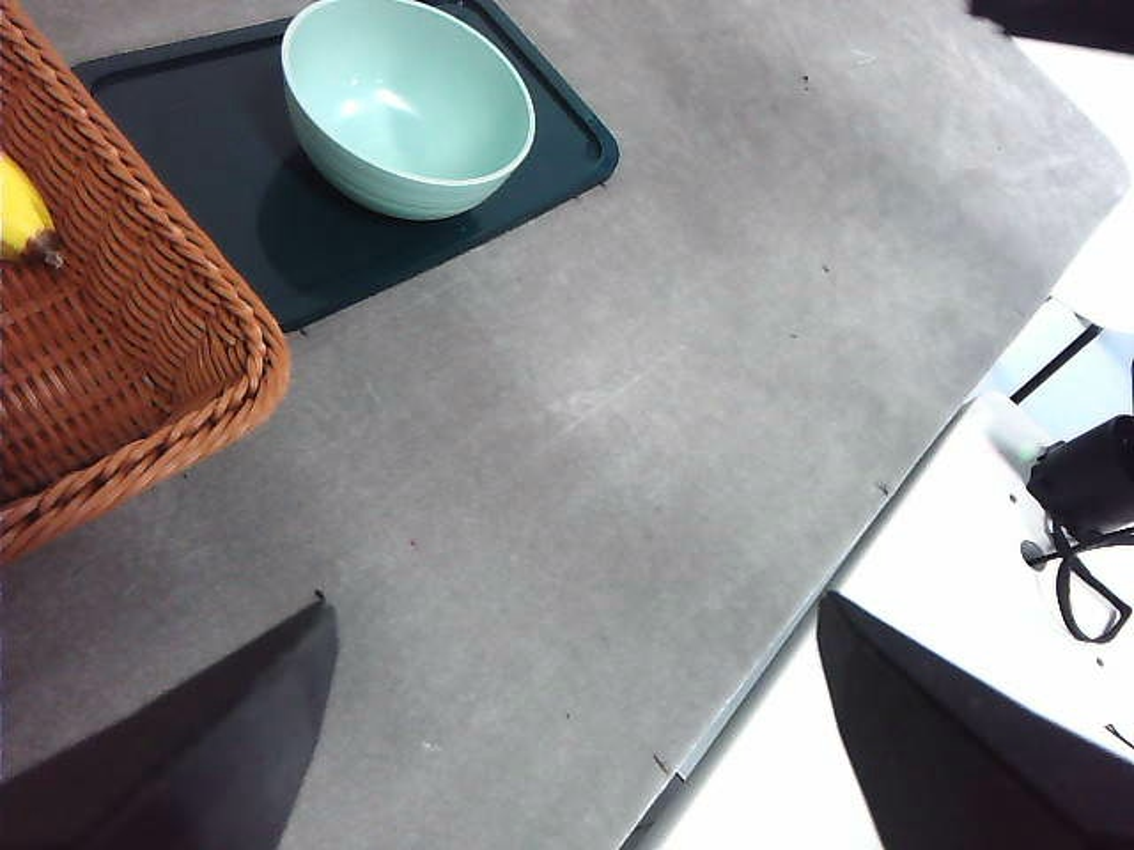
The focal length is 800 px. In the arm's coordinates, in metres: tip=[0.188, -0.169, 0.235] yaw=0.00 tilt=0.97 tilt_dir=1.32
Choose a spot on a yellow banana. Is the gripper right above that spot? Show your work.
Yellow banana: pixel (29, 238)
Going straight down, the gripper lands at: (384, 811)
Gap right in the image ≈ -0.158 m
Gap up in the image ≈ 0.175 m
Image right, in the arm's axes = (cos(yaw), sin(yaw)) = (cos(0.00), sin(0.00)) = (1.000, 0.000)
Image up, in the arm's axes = (-sin(yaw), cos(yaw)) = (0.000, 1.000)
Move = gap right × image right + gap up × image up = -0.158 × (1.000, 0.000) + 0.175 × (0.000, 1.000) = (-0.158, 0.175) m
Target = tip + move = (0.188, -0.169) + (-0.158, 0.175) = (0.030, 0.006) m
Distance to move = √((-0.158)² + 0.175²) = 0.236 m
Lined up (within 0.02 m)? 0.236 ≥ 0.02, so no
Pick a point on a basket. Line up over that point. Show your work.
Basket: pixel (144, 358)
Going straight down, the gripper lands at: (384, 811)
Gap right in the image ≈ -0.118 m
Gap up in the image ≈ 0.156 m
Image right, in the arm's axes = (cos(yaw), sin(yaw)) = (cos(0.00), sin(0.00)) = (1.000, 0.000)
Image up, in the arm's axes = (-sin(yaw), cos(yaw)) = (0.000, 1.000)
Move = gap right × image right + gap up × image up = -0.118 × (1.000, 0.000) + 0.156 × (0.000, 1.000) = (-0.118, 0.156) m
Target = tip + move = (0.188, -0.169) + (-0.118, 0.156) = (0.070, -0.013) m
Distance to move = √((-0.118)² + 0.156²) = 0.196 m
Lined up already (within 0.02 m)? 0.196 ≥ 0.02, so no
